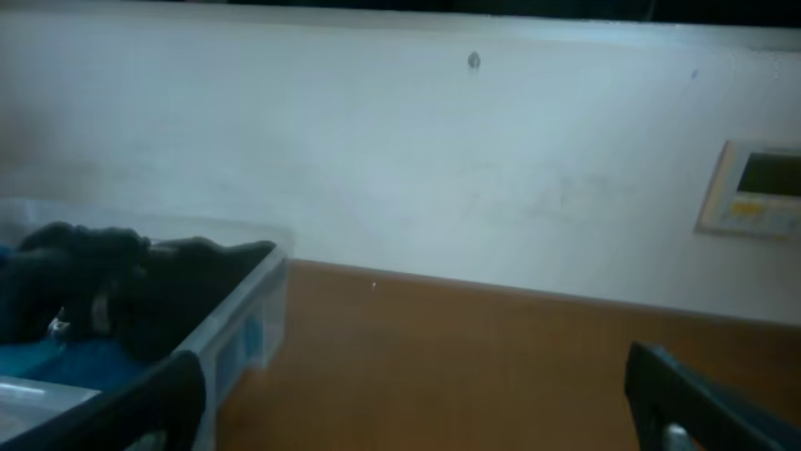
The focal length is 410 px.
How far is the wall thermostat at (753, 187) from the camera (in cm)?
57.5
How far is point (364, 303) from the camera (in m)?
0.592
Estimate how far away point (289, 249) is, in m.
0.699
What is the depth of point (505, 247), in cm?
63.3
